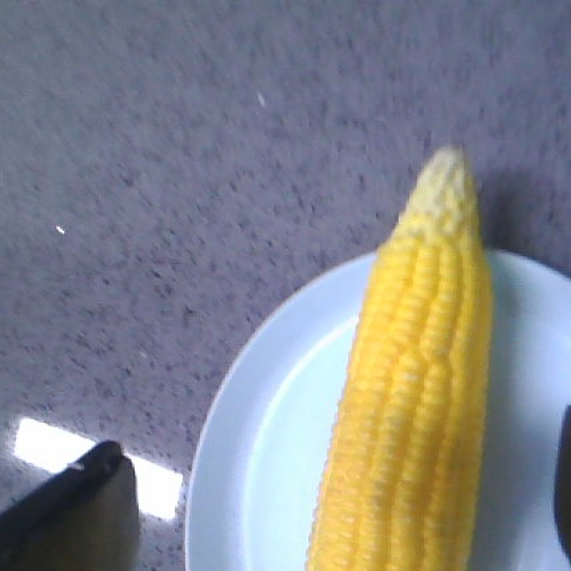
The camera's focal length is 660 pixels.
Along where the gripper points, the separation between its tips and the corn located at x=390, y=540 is 5.1 cm.
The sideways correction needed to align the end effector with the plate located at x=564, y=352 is 6.8 cm right.
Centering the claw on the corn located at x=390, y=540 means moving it 1.1 cm right and 5.5 cm down.
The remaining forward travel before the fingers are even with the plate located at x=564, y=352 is 9.3 cm.
